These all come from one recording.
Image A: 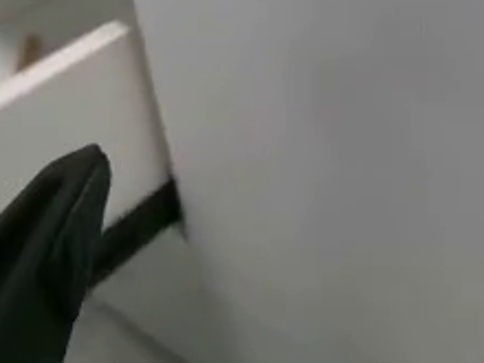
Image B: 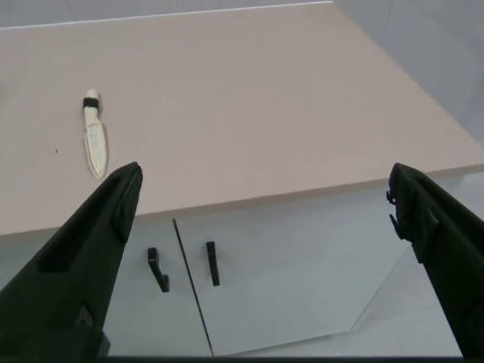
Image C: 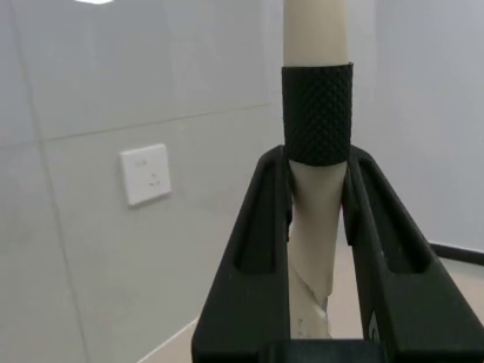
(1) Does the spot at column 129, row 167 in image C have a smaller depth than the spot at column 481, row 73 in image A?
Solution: No
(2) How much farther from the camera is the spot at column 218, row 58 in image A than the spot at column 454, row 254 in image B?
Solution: 298 mm
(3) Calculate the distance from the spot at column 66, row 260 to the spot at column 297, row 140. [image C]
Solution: 466 mm
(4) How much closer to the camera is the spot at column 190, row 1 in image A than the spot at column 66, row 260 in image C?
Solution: 119 mm
